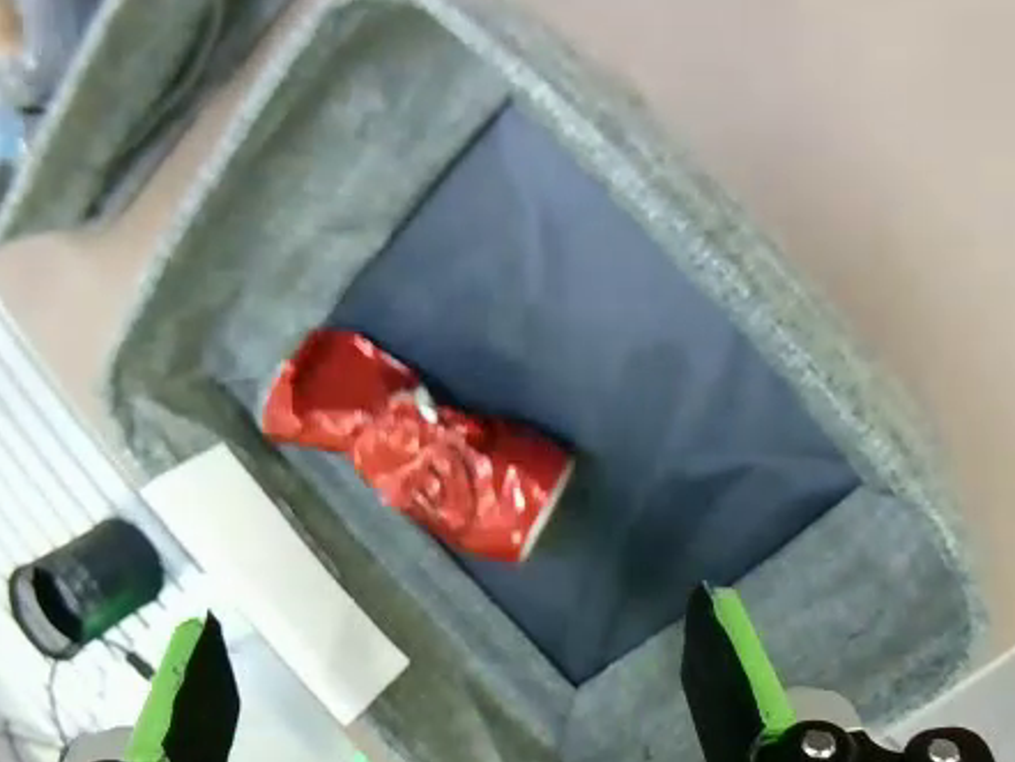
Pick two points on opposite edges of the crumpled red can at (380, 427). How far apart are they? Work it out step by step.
True size ≈ 12.5 cm
Edge pixels: (278, 371), (546, 519)
Size in pixels = √((546 − 278)² + (519 − 371)²) = 306 px
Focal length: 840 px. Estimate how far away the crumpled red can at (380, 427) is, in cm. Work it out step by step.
Depth = focal length × true size ÷ size in pixels = 840 × 12.5 ÷ 306 = 34.3 cm
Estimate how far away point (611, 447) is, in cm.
33.4
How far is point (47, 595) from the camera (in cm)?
54.7
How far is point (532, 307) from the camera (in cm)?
32.9
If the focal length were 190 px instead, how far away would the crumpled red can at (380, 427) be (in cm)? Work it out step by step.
Depth = focal length × true size ÷ size in pixels = 190 × 12.5 ÷ 306 = 7.8 cm
